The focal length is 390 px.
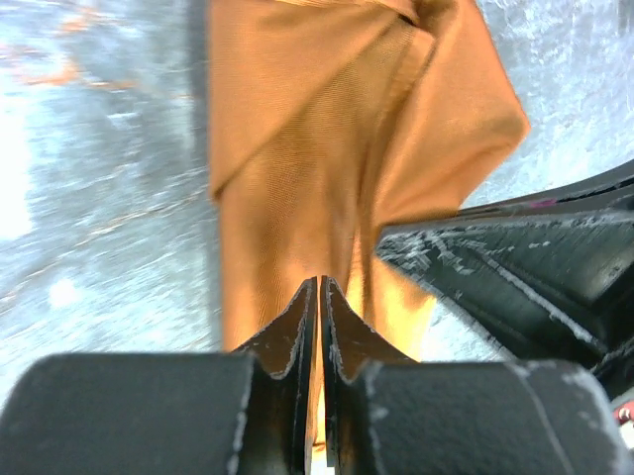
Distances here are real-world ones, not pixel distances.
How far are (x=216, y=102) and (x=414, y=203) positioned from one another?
0.08 m

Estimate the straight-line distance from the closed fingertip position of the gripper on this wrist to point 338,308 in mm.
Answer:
39

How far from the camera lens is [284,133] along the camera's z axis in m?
0.15

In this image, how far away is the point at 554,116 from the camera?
0.744 feet

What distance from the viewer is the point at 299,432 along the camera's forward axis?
2.43 inches

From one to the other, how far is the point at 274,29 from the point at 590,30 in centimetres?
18.6

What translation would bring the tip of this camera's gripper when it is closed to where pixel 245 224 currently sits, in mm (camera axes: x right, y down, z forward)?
(-29, -25, 7)

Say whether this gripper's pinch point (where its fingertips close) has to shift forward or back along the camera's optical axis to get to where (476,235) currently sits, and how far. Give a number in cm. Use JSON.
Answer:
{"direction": "back", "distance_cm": 1.8}

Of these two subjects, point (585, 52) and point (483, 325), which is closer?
point (483, 325)

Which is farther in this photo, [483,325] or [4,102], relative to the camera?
[483,325]

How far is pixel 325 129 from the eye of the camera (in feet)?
0.52

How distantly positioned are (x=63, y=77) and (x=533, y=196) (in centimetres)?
15.6

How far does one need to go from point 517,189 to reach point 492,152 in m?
0.09

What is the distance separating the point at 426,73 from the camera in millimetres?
150

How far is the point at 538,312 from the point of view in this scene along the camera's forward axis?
126mm

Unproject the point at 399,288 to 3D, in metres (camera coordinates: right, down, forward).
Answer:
(0.033, 0.021, 0.165)

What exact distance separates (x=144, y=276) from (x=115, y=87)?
7.0cm

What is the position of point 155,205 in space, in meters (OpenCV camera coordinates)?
(-0.062, -0.012, 0.143)

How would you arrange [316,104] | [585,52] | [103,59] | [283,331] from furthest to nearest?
[585,52]
[316,104]
[103,59]
[283,331]

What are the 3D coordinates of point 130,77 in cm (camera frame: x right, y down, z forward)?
(-6.1, -5.2, 12.3)

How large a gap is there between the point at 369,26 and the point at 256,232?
3.58 inches

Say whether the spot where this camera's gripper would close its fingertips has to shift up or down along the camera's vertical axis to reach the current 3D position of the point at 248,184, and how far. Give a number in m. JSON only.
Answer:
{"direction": "up", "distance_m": 0.040}

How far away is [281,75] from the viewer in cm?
13.9

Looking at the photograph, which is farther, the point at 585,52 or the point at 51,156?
the point at 585,52

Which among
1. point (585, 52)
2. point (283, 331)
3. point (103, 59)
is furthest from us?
point (585, 52)

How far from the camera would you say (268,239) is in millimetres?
163

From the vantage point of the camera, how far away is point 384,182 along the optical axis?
0.501 feet
